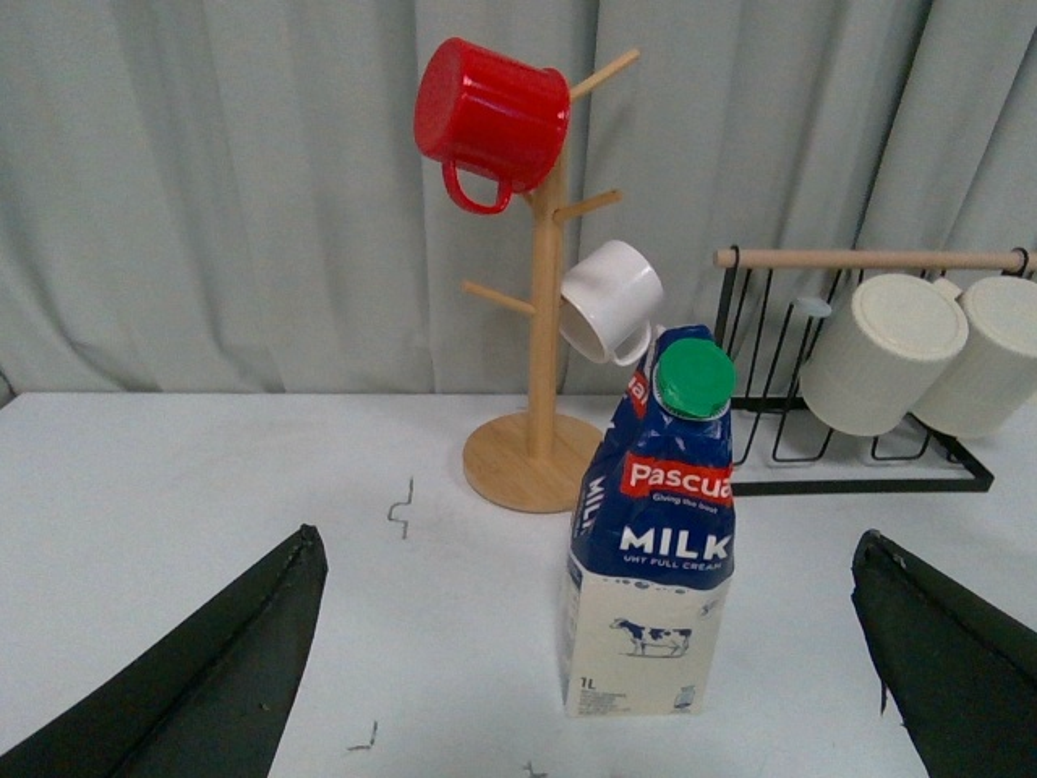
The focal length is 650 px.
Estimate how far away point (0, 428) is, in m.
0.571
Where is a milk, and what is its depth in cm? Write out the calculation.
Position in the image: (652, 561)
Edge pixels: (572, 519), (734, 525)
Size in the image = √((734 - 572)² + (525 - 519)²) = 162 px
Actual size ≈ 7.2 cm
Depth = focal length · actual size / size in the image = 650 · 7.2 / 162 = 28.9 cm
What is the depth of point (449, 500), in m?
0.500
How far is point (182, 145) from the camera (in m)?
0.478
